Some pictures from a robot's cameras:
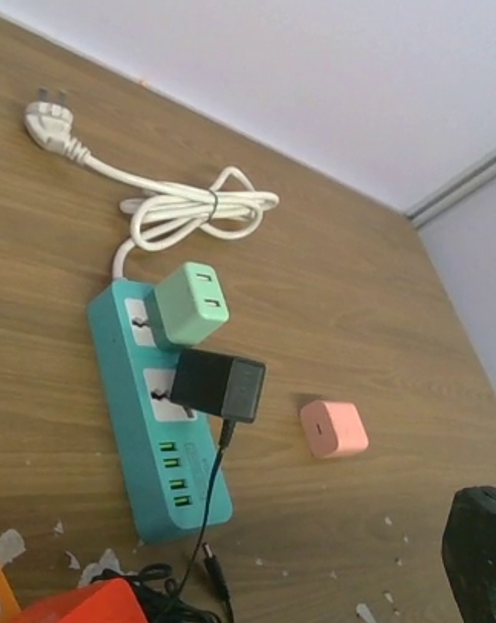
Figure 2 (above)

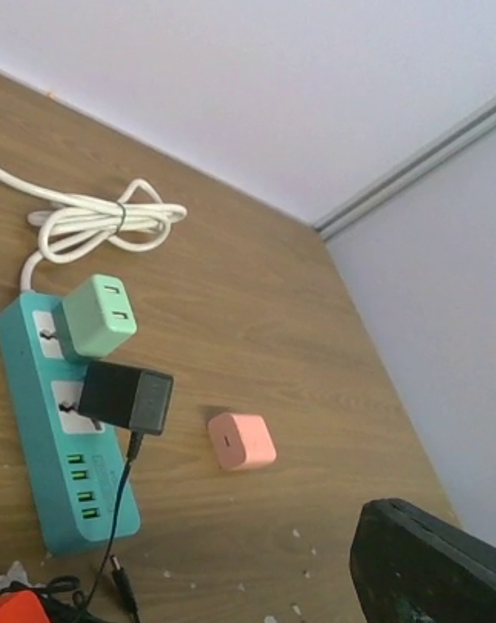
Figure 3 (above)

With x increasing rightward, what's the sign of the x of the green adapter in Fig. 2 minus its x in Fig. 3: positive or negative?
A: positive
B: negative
A: positive
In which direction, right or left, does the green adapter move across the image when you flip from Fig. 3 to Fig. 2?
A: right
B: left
A: right
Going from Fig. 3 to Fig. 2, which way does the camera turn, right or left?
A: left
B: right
A: left
